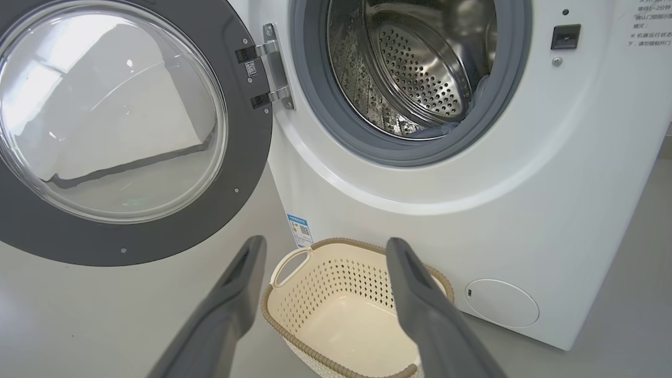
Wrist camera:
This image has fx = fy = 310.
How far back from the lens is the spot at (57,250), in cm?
37.8 cm
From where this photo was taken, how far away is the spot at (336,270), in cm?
60.9 cm
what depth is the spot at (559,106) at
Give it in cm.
31.5 cm
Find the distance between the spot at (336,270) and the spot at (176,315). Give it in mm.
389 mm
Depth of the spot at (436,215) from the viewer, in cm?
45.6 cm
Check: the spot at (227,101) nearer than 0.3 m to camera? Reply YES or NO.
NO
